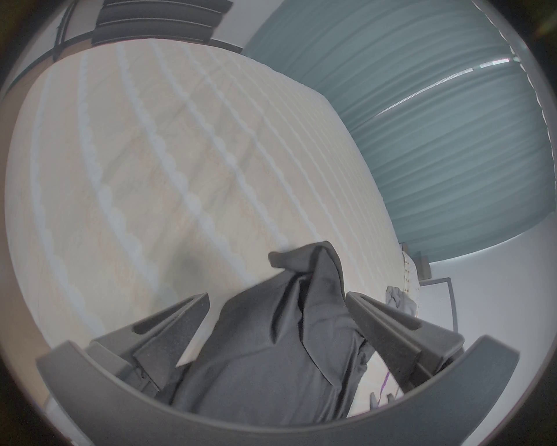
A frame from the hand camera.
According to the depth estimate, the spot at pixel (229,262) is 0.159 meters from the camera.
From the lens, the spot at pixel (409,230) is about 1.272 meters away.
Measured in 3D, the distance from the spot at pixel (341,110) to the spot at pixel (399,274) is 1.416 meters.
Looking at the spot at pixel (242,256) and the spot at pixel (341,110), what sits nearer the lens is the spot at pixel (242,256).
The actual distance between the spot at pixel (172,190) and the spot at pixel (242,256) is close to 0.108 meters.
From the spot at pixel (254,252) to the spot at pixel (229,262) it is 0.035 meters.
